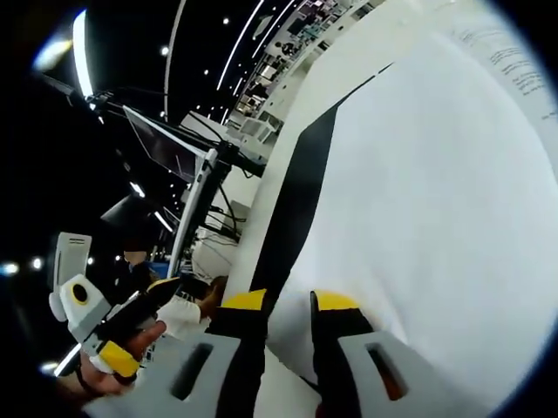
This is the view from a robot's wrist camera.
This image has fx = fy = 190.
**Question:** Pixel [294, 340] or pixel [274, 111]: which one is nearer the camera?
**Answer:** Pixel [294, 340].

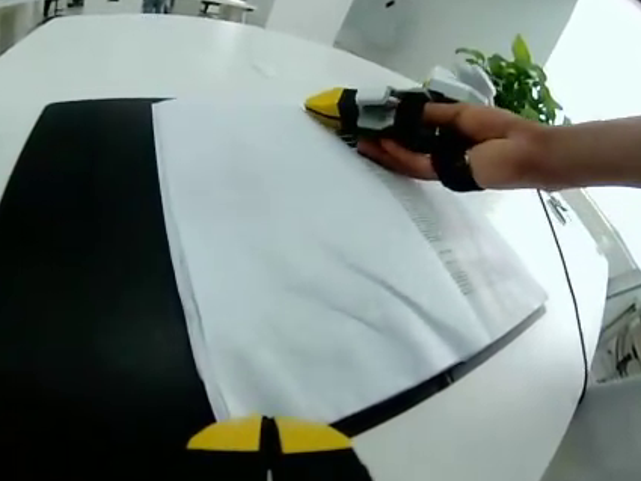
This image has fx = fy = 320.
**Question:** Pixel [343, 450] or pixel [130, 150]: which one is nearer the camera?
**Answer:** Pixel [343, 450].

